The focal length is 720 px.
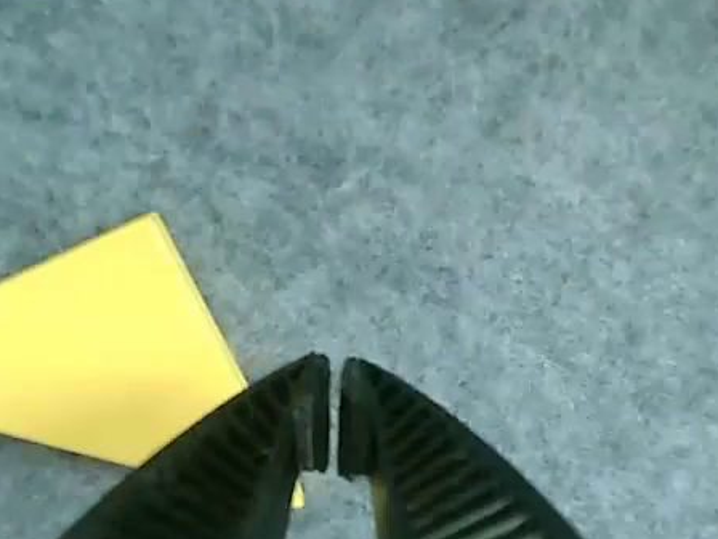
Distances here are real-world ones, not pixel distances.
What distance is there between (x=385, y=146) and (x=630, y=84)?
0.055 m

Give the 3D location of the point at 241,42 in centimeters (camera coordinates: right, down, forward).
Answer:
(-2.3, -4.4, 14.0)

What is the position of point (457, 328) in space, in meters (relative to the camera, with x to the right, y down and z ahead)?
(0.022, 0.013, 0.160)

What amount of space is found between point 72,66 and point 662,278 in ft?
0.435

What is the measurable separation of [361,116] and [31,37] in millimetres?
64

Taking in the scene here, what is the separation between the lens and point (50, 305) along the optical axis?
145mm

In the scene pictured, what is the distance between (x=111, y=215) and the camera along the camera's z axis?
14.4 centimetres

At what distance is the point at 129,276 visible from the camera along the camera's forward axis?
0.478 feet

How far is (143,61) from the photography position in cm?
13.8

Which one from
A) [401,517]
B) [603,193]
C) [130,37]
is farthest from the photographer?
[603,193]

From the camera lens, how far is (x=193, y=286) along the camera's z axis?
14.9 cm

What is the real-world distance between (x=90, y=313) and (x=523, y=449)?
0.329ft

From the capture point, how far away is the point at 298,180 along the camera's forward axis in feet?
0.485

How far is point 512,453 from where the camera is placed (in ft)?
0.555

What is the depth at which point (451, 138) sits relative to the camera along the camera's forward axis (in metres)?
0.150

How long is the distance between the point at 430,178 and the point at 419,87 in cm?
1.9

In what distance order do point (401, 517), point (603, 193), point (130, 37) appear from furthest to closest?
point (603, 193) > point (130, 37) > point (401, 517)

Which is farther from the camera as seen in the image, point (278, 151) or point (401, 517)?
point (278, 151)

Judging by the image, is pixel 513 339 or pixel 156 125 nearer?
pixel 156 125

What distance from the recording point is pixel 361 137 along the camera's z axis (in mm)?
148

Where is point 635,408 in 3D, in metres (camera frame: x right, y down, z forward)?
(0.065, 0.033, 0.171)

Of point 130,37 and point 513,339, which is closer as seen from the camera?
point 130,37

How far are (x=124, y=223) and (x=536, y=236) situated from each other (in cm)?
8.7
